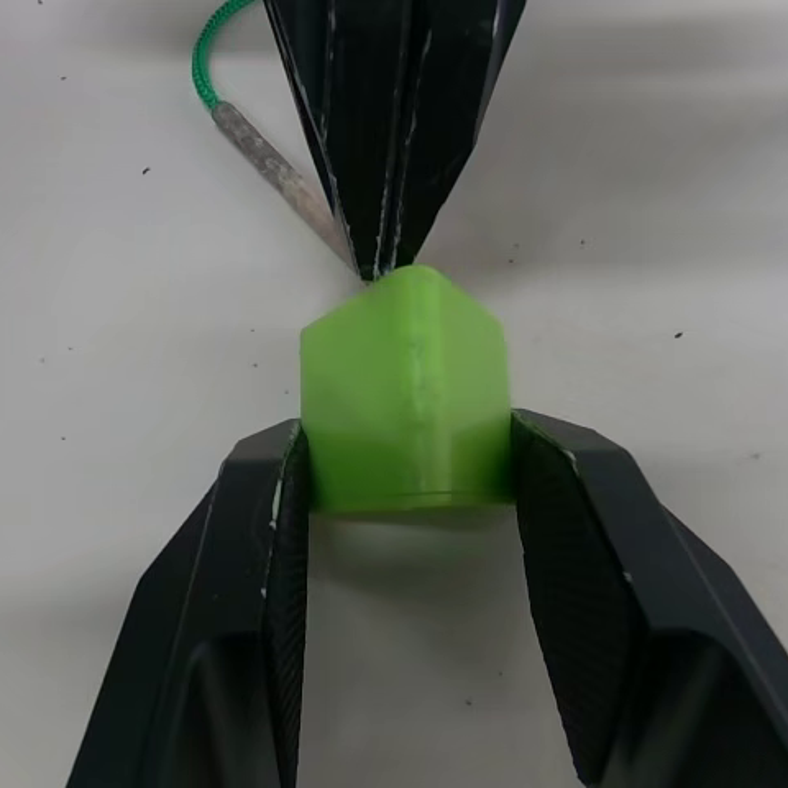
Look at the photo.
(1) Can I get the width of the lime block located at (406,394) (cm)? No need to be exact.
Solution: 3 cm
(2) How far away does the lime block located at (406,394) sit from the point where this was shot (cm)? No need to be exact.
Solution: 8 cm
